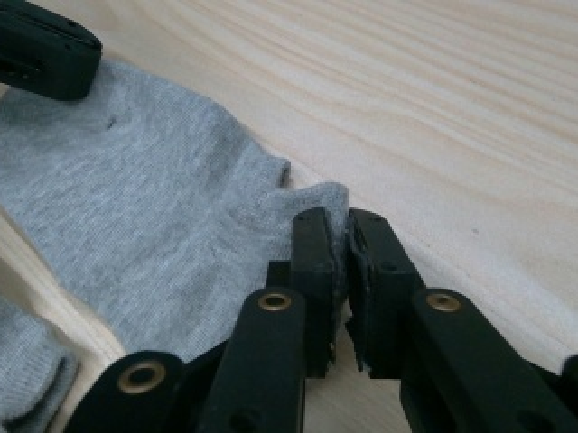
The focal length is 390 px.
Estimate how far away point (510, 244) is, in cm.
12.3
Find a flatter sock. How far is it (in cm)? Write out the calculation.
Position in the image: (134, 181)
Edges: (60, 280), (225, 110)
Apparent size = sqrt((225 - 60)^2 + (280 - 110)^2) = 237 px
Physical size: about 7.6 cm
Depth = focal length * physical size / apparent size = 390 * 7.6 / 237 = 12.5 cm
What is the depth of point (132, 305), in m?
0.104
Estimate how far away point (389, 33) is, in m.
0.168
